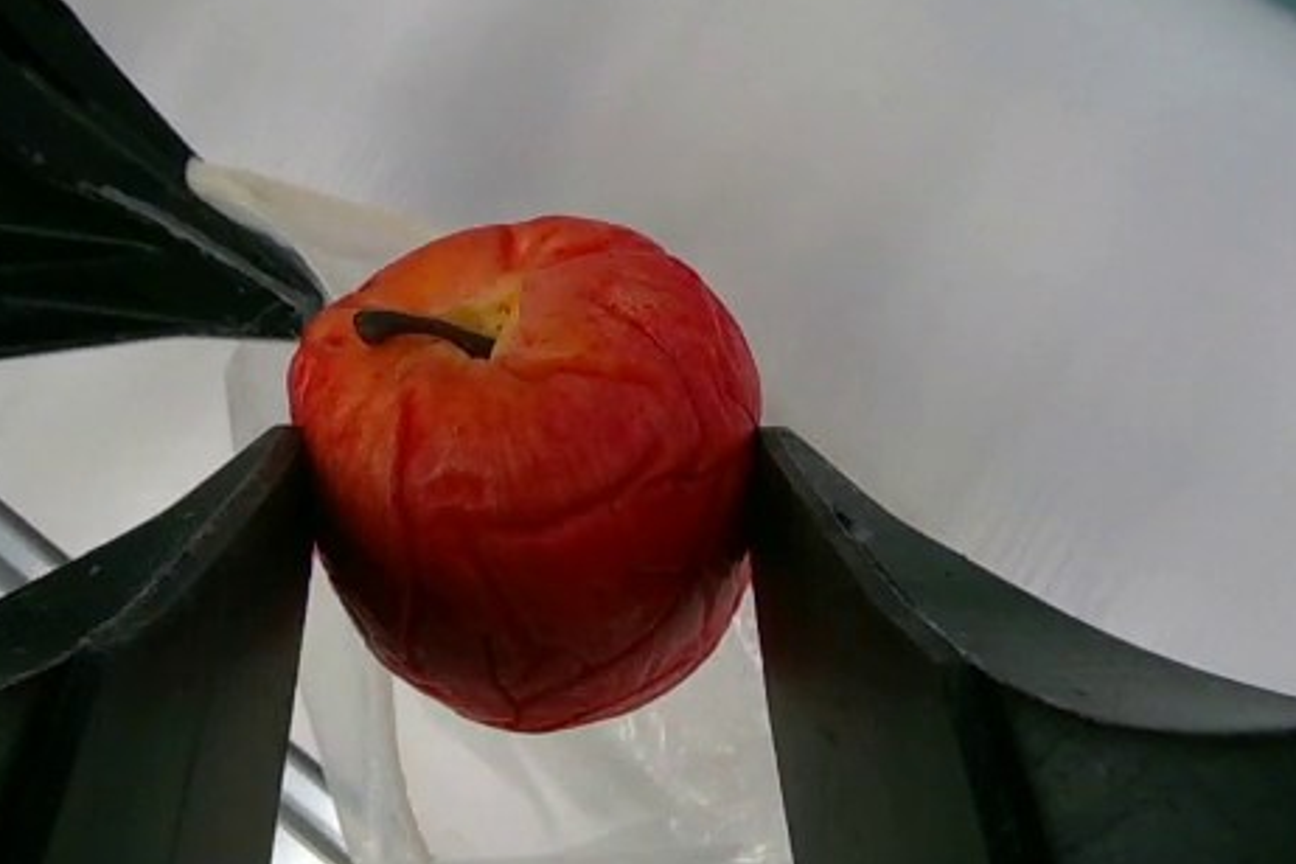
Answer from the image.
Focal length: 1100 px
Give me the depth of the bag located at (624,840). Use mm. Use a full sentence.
From the lens, the bag located at (624,840) is about 357 mm away.
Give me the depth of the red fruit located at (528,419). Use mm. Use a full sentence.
From the lens, the red fruit located at (528,419) is about 123 mm away.
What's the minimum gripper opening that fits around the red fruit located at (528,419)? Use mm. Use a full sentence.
The estimated width of the red fruit located at (528,419) is 53 mm.
